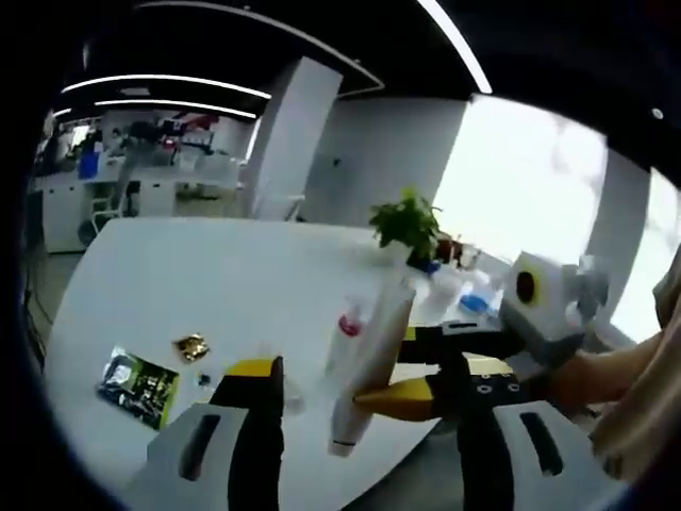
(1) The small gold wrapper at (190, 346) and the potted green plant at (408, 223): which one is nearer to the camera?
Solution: Going with the small gold wrapper.
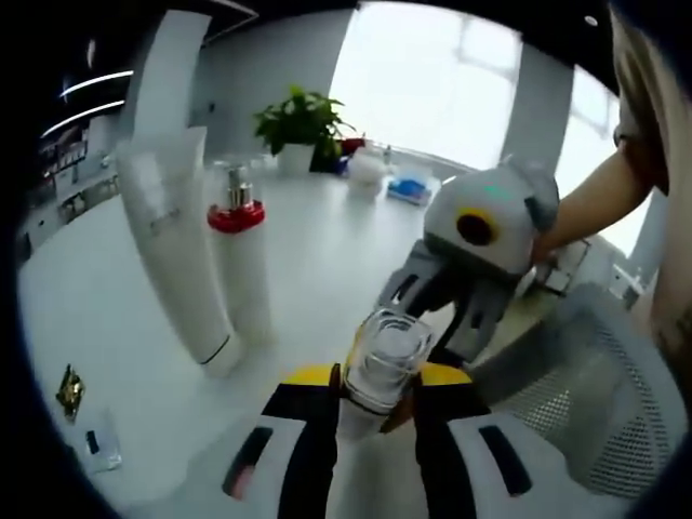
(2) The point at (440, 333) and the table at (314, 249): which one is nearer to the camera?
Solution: Going with the point at (440, 333).
